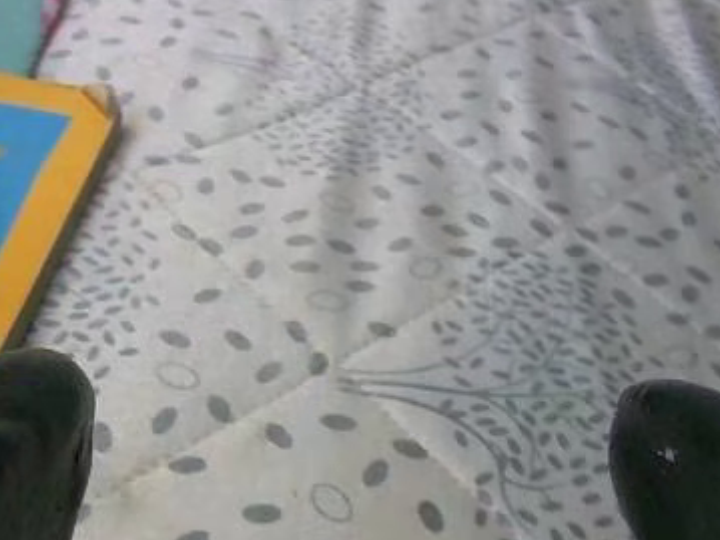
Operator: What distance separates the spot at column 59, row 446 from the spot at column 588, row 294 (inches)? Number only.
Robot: 7.9
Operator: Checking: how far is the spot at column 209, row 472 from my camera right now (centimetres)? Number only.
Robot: 18.7
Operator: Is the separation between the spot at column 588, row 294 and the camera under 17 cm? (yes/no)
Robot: No.
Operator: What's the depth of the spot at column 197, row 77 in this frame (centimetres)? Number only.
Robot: 30.3
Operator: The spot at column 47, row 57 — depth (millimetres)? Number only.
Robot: 295
